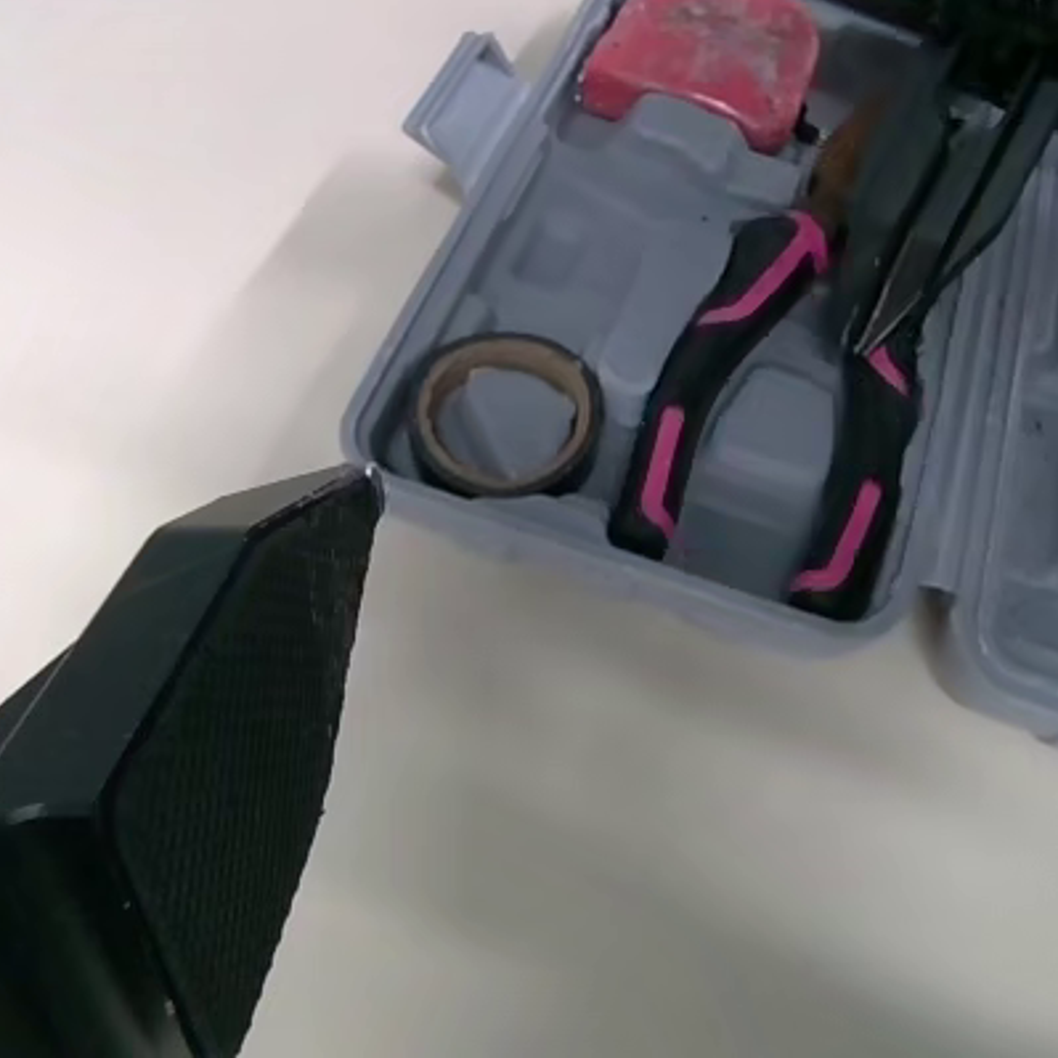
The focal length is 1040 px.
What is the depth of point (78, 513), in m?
0.218
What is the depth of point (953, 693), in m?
0.211
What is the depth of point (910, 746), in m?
0.206
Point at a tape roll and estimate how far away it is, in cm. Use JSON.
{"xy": [515, 353], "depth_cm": 23.7}
